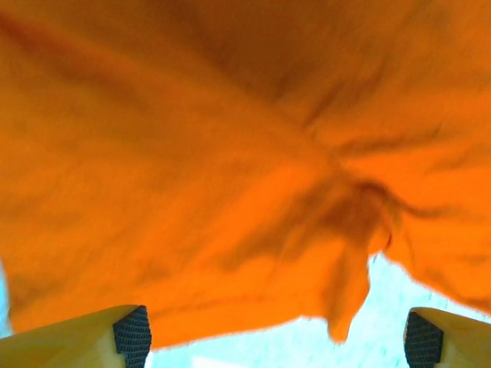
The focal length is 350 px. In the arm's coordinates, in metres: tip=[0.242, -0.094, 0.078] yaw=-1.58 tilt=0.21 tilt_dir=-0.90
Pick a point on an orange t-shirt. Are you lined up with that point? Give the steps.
Orange t-shirt: pixel (207, 150)
Going straight down, the gripper lands at: (249, 222)
Offset right in the image ≈ -0.016 m
Offset up in the image ≈ 0.034 m
Image right, in the arm's axes = (cos(yaw), sin(yaw)) = (cos(-1.58), sin(-1.58)) = (-0.009, -1.000)
Image up, in the arm's axes = (-sin(yaw), cos(yaw)) = (1.000, -0.009)
Move = offset right * image right + offset up * image up = -0.016 * (-0.009, -1.000) + 0.034 * (1.000, -0.009) = (0.034, 0.016) m
Goal = tip + move = (0.242, -0.094) + (0.034, 0.016) = (0.276, -0.078) m
Distance to move = sqrt(0.034^2 + 0.016^2) = 0.038 m
Lined up (within 0.02 m)? 0.038 >= 0.02, so no
